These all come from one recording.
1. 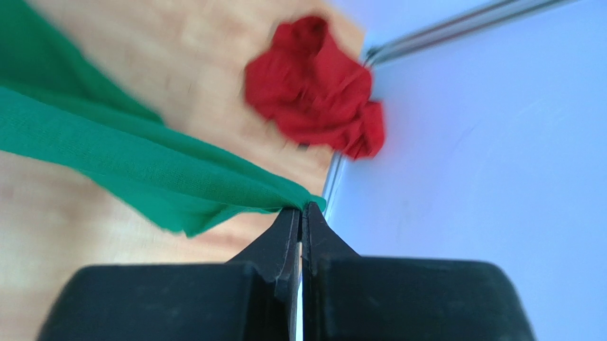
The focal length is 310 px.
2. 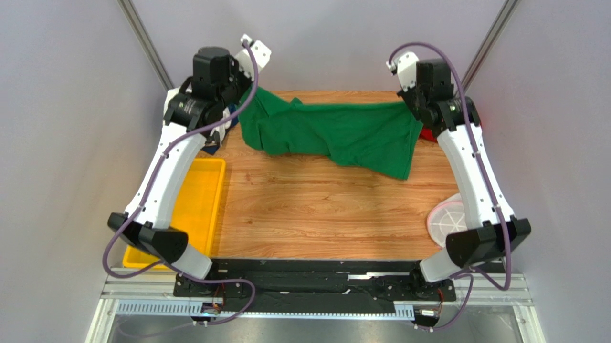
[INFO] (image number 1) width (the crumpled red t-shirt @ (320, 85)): 17.4 cm
